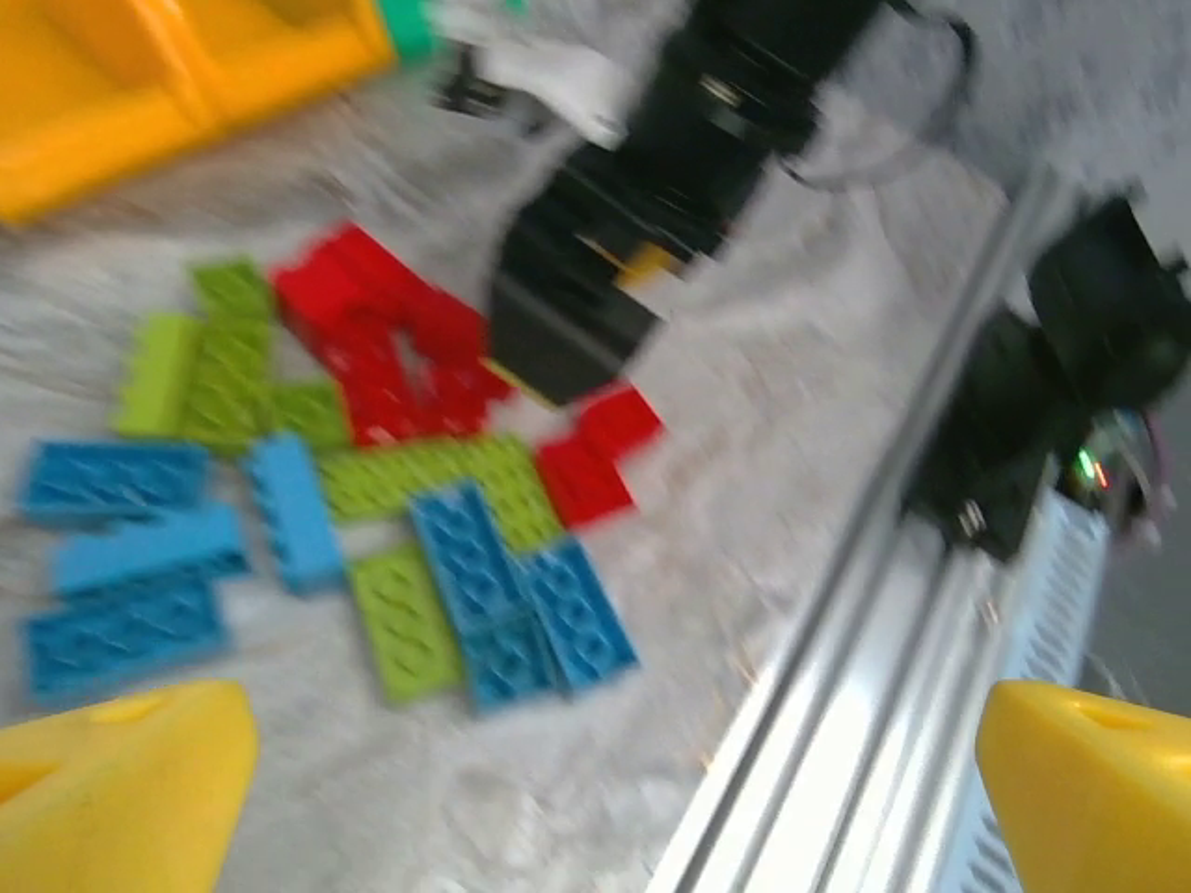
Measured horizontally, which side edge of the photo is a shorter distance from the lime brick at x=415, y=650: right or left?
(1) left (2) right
1
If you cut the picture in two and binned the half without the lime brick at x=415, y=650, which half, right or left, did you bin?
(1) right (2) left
1
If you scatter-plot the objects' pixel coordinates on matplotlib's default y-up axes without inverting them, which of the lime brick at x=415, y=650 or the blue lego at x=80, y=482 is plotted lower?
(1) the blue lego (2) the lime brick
1
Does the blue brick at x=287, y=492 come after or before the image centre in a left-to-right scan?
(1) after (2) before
2
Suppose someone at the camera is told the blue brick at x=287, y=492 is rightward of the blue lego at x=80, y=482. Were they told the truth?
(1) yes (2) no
1
